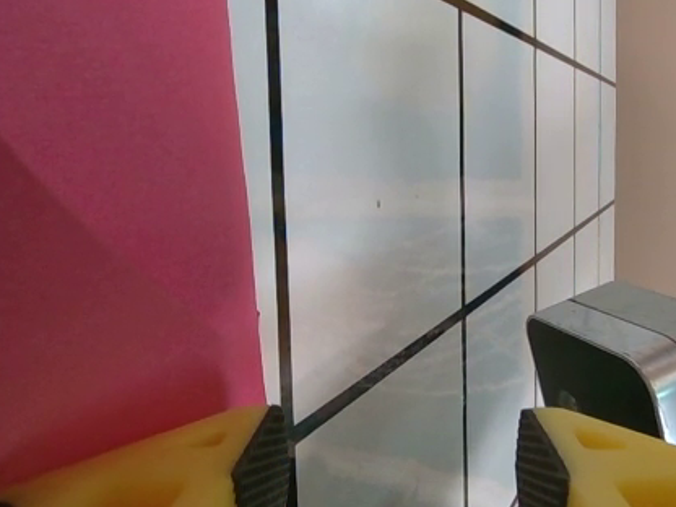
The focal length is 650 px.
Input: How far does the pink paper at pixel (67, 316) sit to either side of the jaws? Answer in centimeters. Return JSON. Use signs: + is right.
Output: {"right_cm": -4.1}
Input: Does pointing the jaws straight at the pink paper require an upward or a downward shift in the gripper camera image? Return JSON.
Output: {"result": "up"}
